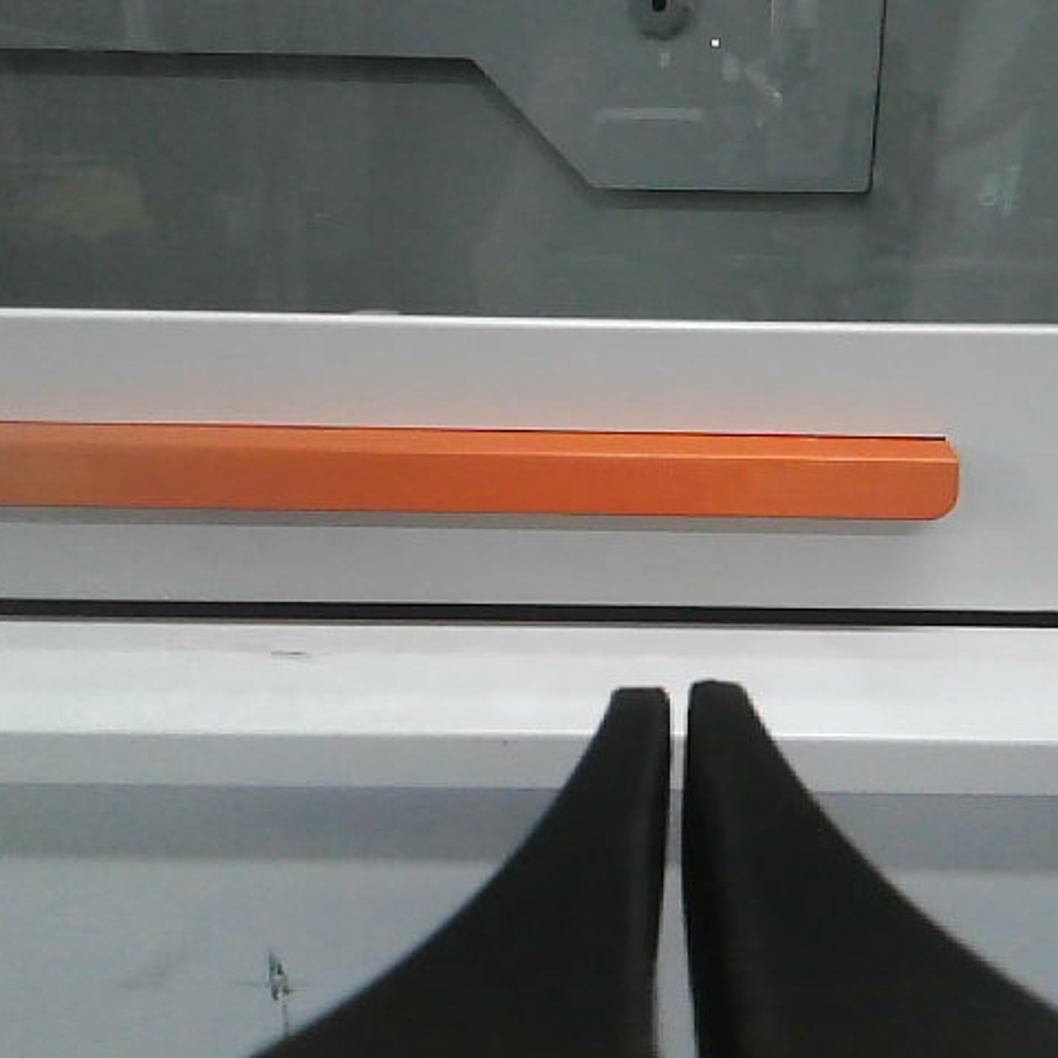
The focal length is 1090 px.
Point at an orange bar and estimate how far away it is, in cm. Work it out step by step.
Position in the image: (459, 472)
Edge pixels: (465, 514), (466, 430)
Span in pixels = sqrt((466 - 465)^2 + (514 - 430)^2) = 84 px
Real span ≈ 3.0 cm
Distance from the camera = focal length * real span / span in pixels = 1090 * 3.0 / 84 = 38.9 cm
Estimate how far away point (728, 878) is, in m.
0.076
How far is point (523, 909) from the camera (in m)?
0.073
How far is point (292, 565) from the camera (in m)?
0.385
